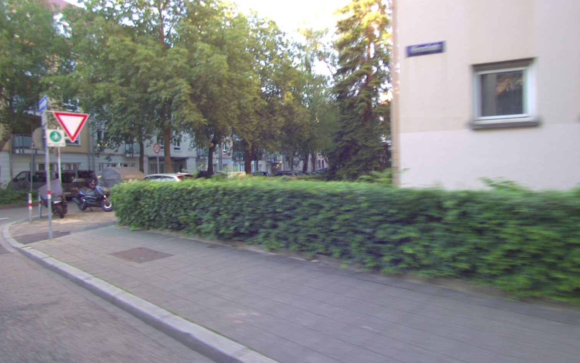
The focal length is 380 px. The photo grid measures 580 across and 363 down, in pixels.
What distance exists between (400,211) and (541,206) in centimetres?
152

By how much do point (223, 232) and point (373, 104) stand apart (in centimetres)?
2083

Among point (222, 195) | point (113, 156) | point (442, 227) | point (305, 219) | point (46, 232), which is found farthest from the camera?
point (113, 156)

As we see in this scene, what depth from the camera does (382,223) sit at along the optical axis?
504 centimetres

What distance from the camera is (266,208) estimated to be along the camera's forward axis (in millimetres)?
6524

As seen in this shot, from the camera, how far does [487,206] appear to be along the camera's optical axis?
4194mm

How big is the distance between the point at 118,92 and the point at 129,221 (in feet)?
28.9

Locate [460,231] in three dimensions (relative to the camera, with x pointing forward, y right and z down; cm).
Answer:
(446, 198, 56)

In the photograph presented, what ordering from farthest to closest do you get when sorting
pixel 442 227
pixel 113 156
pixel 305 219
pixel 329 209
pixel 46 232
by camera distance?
pixel 113 156, pixel 46 232, pixel 305 219, pixel 329 209, pixel 442 227

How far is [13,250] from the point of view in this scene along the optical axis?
8581mm

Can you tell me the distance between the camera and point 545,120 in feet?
20.1

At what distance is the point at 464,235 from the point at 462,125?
2.86 metres

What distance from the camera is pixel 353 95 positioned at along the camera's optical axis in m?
26.1

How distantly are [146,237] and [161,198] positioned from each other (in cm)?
102

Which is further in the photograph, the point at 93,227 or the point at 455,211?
the point at 93,227

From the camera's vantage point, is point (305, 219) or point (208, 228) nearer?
point (305, 219)

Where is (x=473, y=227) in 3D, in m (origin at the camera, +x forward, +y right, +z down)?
(4.32, 2.06, 0.50)

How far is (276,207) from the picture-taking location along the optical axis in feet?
20.7

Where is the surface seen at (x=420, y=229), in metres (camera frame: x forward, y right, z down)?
(4.83, 1.64, 0.58)

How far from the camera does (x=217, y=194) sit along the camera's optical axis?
740cm

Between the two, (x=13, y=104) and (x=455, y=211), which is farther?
(x=13, y=104)

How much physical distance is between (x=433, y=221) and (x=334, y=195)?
54.7 inches

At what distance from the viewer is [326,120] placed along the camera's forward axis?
3397 centimetres
